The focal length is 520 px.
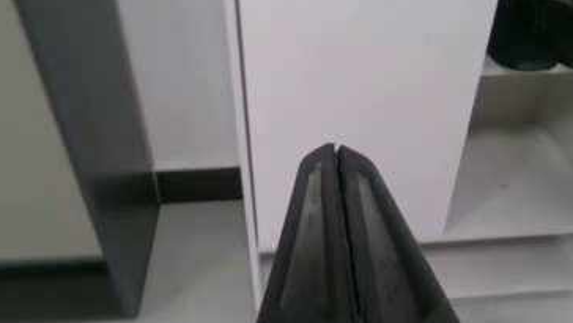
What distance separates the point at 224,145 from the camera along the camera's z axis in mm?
890

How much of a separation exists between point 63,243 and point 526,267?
0.638 metres

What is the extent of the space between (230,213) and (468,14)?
55.4 cm

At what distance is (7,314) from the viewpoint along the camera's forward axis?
0.749 metres

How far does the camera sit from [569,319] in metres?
0.746

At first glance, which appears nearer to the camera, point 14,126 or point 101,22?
point 14,126

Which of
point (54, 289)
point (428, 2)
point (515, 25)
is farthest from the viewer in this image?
point (54, 289)

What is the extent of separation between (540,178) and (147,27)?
0.602 meters

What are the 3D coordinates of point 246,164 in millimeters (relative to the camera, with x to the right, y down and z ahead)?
(-44, 4, 578)

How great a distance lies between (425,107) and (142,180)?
1.551ft

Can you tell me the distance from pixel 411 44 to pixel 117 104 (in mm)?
401

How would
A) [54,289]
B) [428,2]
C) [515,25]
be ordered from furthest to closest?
[54,289], [515,25], [428,2]

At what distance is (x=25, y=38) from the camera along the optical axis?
48.0 cm

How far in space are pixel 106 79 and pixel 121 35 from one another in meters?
0.111

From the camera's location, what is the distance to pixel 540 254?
774 millimetres

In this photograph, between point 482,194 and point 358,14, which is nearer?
point 358,14

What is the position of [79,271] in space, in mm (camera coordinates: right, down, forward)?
(-311, 166, 792)

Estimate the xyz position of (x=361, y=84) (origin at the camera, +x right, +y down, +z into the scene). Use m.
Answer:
(0.073, -0.076, 0.527)

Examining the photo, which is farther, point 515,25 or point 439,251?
point 439,251

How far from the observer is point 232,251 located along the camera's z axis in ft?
2.792

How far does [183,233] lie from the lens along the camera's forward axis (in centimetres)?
88.3

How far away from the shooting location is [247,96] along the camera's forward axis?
1.722 feet

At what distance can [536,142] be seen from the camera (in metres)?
0.816
